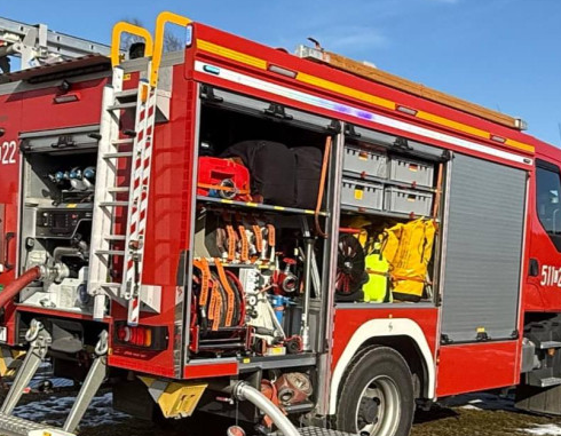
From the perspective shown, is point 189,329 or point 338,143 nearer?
point 189,329

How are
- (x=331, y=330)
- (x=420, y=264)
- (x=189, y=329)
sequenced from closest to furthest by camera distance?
(x=189, y=329) → (x=331, y=330) → (x=420, y=264)

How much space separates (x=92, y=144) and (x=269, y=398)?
6.99 feet

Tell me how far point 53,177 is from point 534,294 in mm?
5071

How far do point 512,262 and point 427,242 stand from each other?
150 cm

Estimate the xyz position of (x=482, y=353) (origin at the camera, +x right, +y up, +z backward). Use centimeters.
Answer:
(190, -127, -736)

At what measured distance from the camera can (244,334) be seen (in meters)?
5.18

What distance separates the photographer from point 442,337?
22.1ft

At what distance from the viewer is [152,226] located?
4.68 meters

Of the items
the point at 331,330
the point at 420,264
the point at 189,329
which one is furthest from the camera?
the point at 420,264

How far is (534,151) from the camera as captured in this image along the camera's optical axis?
807 centimetres

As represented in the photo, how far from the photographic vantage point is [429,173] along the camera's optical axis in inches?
265

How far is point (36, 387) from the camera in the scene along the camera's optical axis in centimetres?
894

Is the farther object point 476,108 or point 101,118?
point 476,108

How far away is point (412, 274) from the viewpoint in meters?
6.57

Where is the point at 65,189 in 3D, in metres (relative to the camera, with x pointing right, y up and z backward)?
(-1.65, 0.22, -5.91)

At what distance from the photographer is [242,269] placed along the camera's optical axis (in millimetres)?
5283

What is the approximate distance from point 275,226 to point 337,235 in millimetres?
452

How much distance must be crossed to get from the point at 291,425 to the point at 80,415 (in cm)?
132

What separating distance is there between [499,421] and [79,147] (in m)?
5.80

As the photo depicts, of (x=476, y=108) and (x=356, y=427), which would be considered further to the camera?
(x=476, y=108)

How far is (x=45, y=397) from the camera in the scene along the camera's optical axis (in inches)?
326

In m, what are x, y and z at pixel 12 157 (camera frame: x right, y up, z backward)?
(-2.07, 0.47, -5.91)
